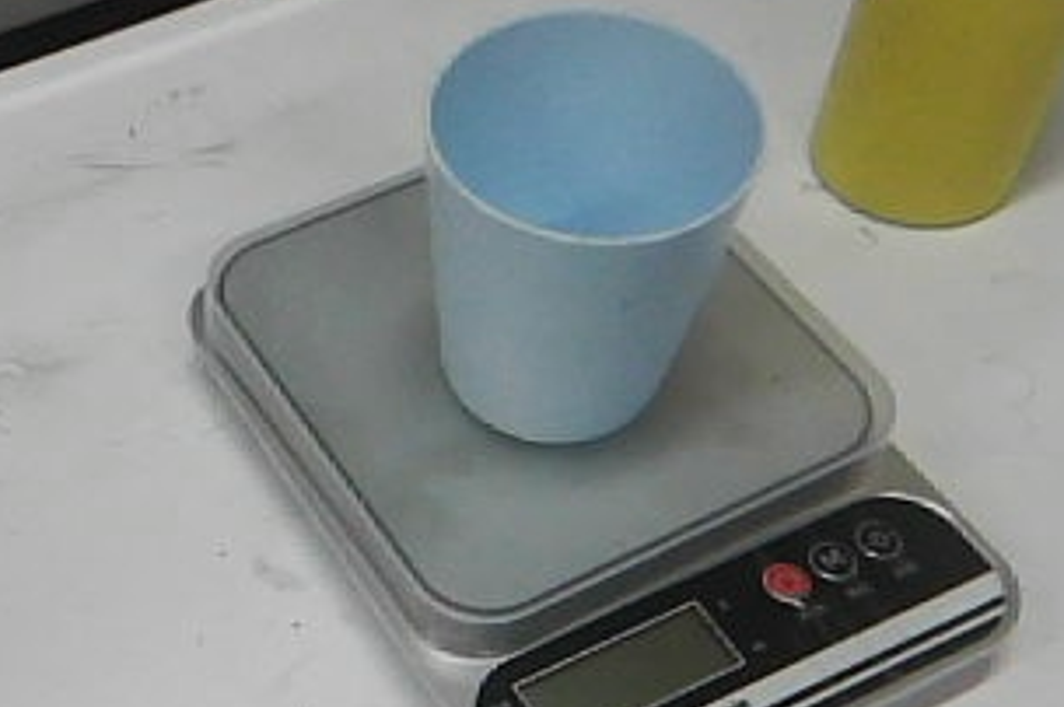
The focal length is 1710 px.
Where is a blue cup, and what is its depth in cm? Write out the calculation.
Location: (596, 141)
Edges: (595, 12), (595, 439)
Size in pixels = 439 - 12 = 427 px
Actual size ≈ 10.1 cm
Depth = focal length * actual size / size in pixels = 1710 * 10.1 / 427 = 40.4 cm
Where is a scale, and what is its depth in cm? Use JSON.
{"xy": [659, 614], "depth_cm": 42.5}
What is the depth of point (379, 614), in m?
0.43
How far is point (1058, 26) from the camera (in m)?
0.48
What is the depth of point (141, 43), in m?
0.59
